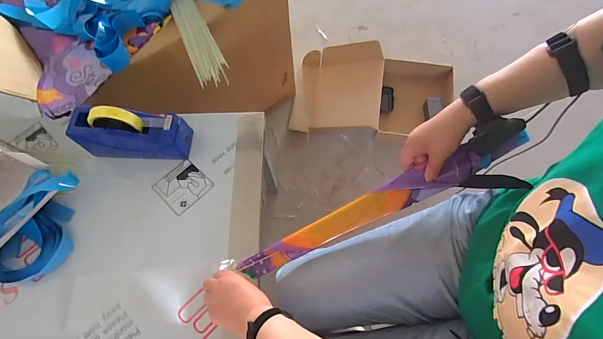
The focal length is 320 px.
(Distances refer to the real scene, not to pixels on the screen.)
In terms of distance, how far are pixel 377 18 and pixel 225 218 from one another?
3.783ft

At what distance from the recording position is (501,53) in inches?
49.26

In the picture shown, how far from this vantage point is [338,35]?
1350 millimetres

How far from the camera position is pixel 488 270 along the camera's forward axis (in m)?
0.39

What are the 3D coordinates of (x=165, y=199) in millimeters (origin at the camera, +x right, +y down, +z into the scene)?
(-268, 59, 626)

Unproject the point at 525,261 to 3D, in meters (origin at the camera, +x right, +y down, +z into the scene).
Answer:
(0.195, 0.080, 0.276)

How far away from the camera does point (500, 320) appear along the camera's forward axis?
308 millimetres

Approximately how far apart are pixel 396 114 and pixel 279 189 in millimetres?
546

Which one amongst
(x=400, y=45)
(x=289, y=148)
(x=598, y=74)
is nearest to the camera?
(x=598, y=74)

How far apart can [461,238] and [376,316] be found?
0.596 ft

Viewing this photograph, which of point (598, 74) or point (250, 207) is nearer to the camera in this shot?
point (598, 74)

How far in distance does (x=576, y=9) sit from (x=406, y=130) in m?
0.84

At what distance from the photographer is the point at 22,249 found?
0.60 meters

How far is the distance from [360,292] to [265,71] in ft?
2.52

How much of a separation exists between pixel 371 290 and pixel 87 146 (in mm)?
587

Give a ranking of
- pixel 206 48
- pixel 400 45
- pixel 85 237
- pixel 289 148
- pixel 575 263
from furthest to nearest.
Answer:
pixel 400 45 → pixel 289 148 → pixel 206 48 → pixel 85 237 → pixel 575 263

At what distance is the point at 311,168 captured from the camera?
110.8 cm

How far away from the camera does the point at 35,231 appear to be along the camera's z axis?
602 millimetres

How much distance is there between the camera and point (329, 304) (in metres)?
0.51

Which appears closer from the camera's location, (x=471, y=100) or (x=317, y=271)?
(x=471, y=100)

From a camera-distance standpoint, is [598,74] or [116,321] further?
[116,321]

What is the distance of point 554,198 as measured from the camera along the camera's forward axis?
27.4 centimetres

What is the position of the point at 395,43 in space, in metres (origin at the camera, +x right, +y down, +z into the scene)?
(0.390, -0.524, 1.314)
